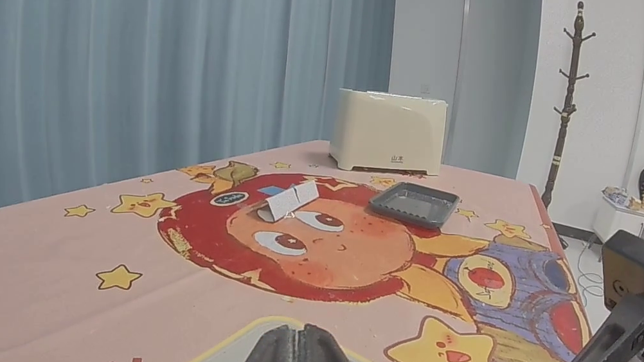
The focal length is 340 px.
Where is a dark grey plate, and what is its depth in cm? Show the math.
Position in the image: (416, 202)
Edges: (377, 194), (451, 214)
Size in the image = √((451 − 377)² + (214 − 194)²) = 77 px
True size ≈ 11.1 cm
Depth = focal length × true size ÷ size in the image = 340 × 11.1 ÷ 77 = 49.0 cm
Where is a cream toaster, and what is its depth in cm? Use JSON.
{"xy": [390, 133], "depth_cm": 64.9}
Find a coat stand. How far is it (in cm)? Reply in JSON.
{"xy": [569, 104], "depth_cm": 196.6}
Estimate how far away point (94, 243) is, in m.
0.300
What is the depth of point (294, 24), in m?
1.598
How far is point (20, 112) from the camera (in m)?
0.713
